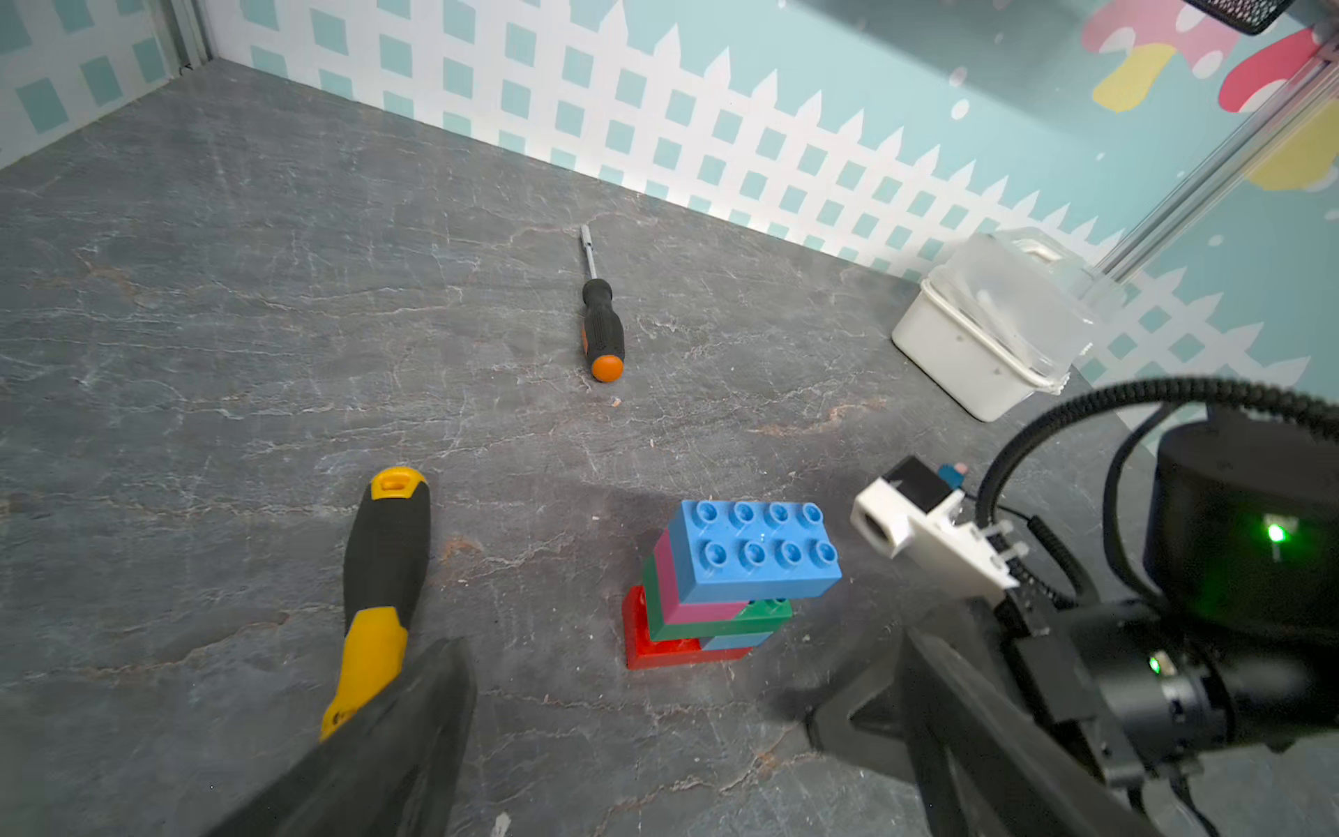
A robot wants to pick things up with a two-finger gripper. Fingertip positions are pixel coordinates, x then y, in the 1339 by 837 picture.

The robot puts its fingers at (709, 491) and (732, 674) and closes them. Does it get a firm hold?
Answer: Yes

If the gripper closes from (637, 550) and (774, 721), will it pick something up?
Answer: No

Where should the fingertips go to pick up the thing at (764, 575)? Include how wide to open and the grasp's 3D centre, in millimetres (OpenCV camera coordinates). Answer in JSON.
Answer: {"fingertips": [[716, 491], [752, 672]], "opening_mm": 76, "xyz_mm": [25, 66, 202]}

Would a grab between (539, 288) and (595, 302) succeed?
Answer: No

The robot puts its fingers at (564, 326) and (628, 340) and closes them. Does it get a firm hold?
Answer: Yes

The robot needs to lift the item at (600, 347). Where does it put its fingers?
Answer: [[566, 332], [628, 342]]

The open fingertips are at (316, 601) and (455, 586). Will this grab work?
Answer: Yes

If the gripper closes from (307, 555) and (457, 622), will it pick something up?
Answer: Yes

